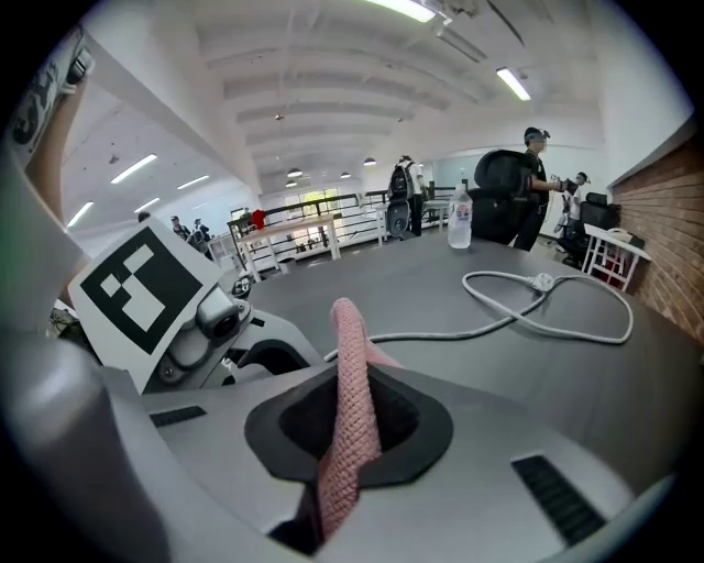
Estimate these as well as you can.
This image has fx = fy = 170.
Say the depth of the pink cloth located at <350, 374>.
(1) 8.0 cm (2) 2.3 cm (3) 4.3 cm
(1) 8.0 cm
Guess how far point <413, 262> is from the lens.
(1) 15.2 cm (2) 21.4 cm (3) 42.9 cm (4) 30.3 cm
(3) 42.9 cm
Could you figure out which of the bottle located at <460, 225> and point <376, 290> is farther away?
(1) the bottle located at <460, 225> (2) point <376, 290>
(1) the bottle located at <460, 225>
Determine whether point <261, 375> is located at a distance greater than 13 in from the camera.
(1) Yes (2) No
(2) No
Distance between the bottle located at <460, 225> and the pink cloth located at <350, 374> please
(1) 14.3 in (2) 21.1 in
(2) 21.1 in
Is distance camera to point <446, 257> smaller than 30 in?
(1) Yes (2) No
(1) Yes
